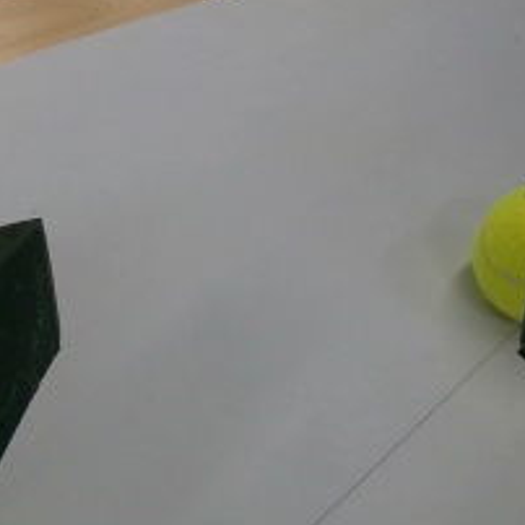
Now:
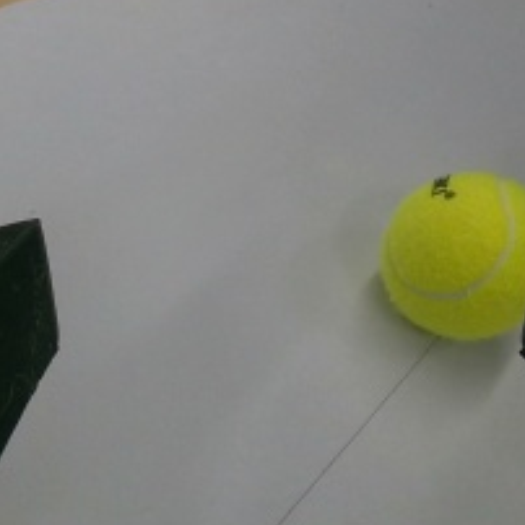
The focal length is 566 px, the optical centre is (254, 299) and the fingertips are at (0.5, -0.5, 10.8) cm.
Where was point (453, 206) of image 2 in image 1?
out of view
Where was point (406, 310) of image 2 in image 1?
[493, 296]
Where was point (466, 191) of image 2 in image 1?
out of view
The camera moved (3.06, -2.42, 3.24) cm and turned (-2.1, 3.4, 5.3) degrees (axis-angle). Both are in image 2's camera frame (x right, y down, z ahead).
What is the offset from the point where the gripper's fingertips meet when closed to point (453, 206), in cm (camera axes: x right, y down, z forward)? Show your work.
Match in image 1: out of view, so can't triangulate
Depth: about 20.4 cm
Right of the camera = (x - centre x) * depth / focal length = (453 - 254) * 20.4 / 566 = 7.2 cm
Down from the camera = (y - centre y) * depth / focal length = (206 - 299) * 20.4 / 566 = -3.4 cm
Offset = (right, down, depth) - fingertips = (7.2, -3.4, 20.4) - (0.5, -0.5, 10.8) = (6.7, -2.9, 9.6) cm
Between the fingers? no
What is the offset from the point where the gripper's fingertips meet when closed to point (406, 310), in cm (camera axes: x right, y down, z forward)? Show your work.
Match in image 1: (493, 296)
Lens distortion: small
With the camera's turn undone = (493, 296) rotated by (2.1, -3.4, -5.3) degrees = (453, 255)
Parallax in y = 255 - 310 = -55 px
Pixels from centre = 255 - 299 = -44 px
Depth = (focal length * move down - pixels from centre * move ahead) / parallax = (566 * (-2.42) - (-44) * 3.24) / (-55) = (-1369.72 - (-142.56)) / (-55) = -1227.16 / (-55) = 22.3 cm
Right of the camera = (x - centre x) * depth / focal length = (406 - 254) * 22.3 / 566 = 6.0 cm
Down from the camera = (y - centre y) * depth / focal length = (310 - 299) * 22.3 / 566 = 0.4 cm
Offset = (right, down, depth) - fingertips = (6.0, 0.4, 22.3) - (0.5, -0.5, 10.8) = (5.5, 0.9, 11.5) cm
Between the fingers? no
